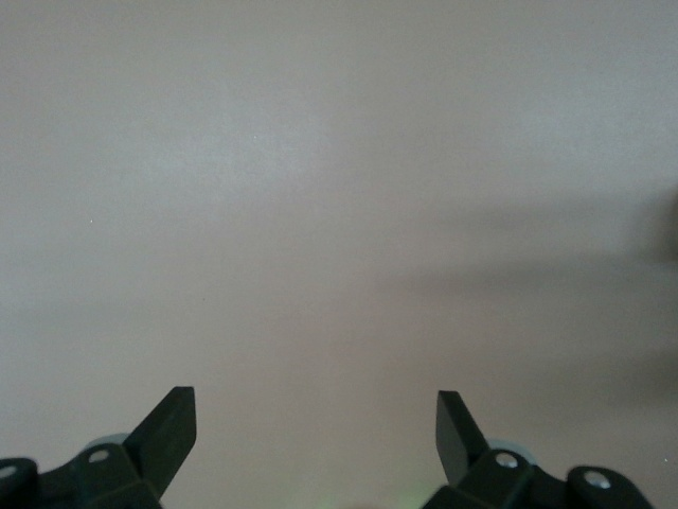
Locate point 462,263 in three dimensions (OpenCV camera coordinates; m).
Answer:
(0.176, 0.006, 0.601)

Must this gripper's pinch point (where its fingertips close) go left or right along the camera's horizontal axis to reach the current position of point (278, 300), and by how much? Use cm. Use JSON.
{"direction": "left", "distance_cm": 8.8}

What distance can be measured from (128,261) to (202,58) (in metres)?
0.321

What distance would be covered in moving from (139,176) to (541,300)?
625mm

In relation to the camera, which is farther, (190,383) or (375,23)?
(190,383)

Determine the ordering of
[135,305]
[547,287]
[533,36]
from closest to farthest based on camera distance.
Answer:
1. [533,36]
2. [547,287]
3. [135,305]

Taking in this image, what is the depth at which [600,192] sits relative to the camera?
571mm

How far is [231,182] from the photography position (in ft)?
1.978

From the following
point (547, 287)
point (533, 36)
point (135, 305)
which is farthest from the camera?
point (135, 305)

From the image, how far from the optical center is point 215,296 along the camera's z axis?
0.635 metres

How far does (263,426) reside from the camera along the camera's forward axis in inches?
26.30

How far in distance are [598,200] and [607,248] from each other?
7.1 centimetres

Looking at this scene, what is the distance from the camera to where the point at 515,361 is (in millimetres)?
621

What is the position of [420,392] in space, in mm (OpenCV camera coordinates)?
(121, 209, 640)

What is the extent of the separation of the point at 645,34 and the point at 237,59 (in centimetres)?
54.5

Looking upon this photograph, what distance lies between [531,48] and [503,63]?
0.130 feet

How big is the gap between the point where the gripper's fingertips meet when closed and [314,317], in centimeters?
46.8

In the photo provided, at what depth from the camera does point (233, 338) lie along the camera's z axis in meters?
0.645

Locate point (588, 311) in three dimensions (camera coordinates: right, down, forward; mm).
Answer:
(363, 77, 601)

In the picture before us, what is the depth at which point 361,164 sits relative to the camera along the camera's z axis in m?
0.586

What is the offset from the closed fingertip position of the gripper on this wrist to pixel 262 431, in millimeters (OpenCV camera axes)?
(-121, 219, 505)

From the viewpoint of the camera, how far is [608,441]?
24.91 inches

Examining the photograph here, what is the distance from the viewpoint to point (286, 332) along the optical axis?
63.7cm

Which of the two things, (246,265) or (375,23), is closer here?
(375,23)

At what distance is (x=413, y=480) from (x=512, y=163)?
1.703 ft

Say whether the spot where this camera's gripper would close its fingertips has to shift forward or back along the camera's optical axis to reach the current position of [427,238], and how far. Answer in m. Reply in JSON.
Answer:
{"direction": "forward", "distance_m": 0.434}

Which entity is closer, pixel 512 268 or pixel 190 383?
pixel 512 268
